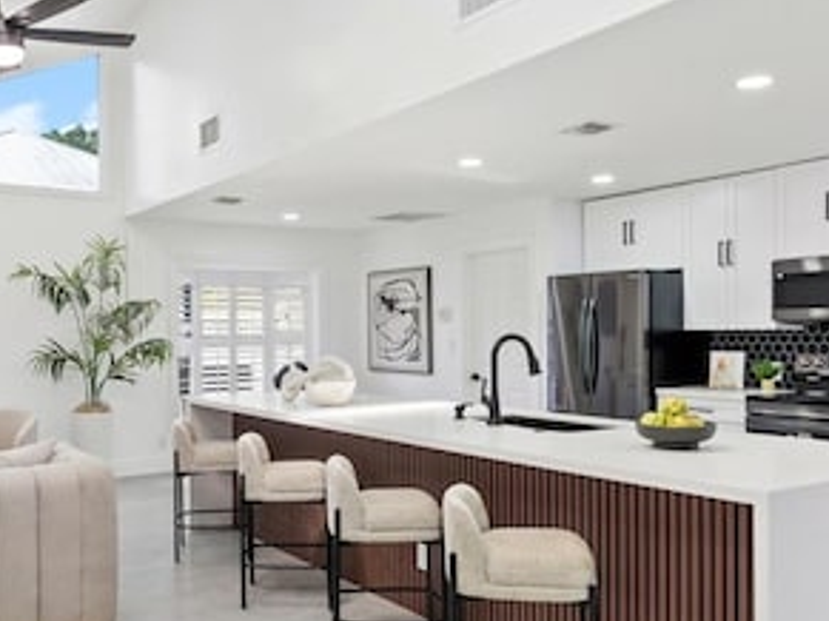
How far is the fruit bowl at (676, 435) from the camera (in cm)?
286.3
